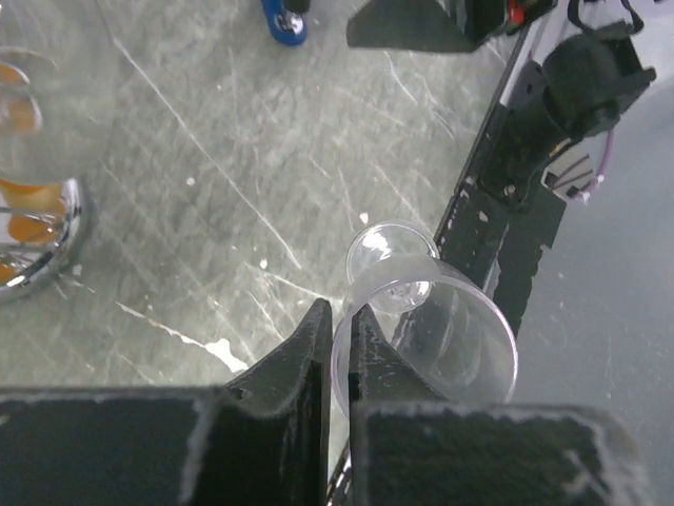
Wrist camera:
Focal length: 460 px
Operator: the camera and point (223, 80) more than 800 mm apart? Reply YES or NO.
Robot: NO.
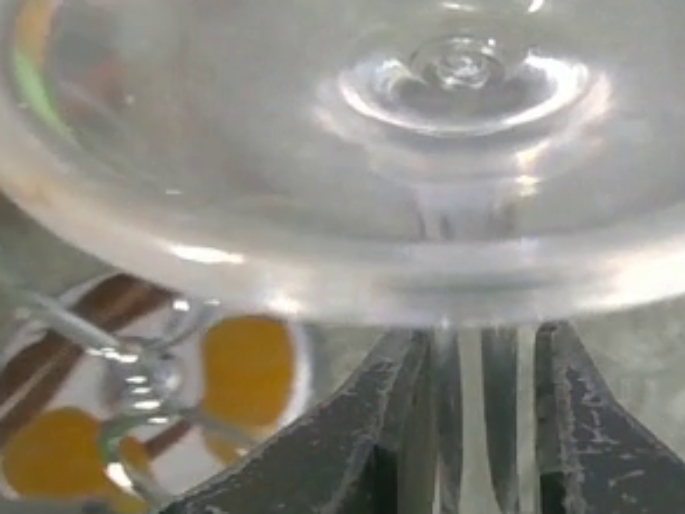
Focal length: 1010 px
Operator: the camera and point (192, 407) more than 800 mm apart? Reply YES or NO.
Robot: NO.
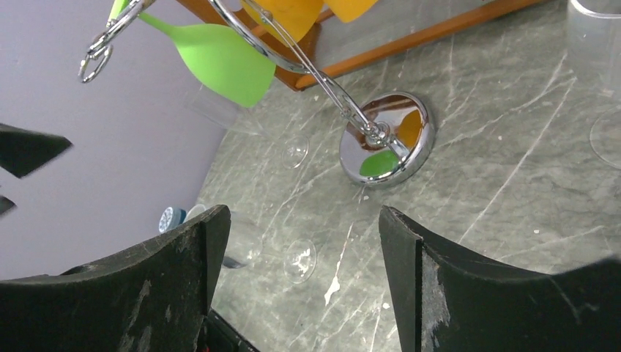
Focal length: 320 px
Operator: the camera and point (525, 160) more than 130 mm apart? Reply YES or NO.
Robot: YES.
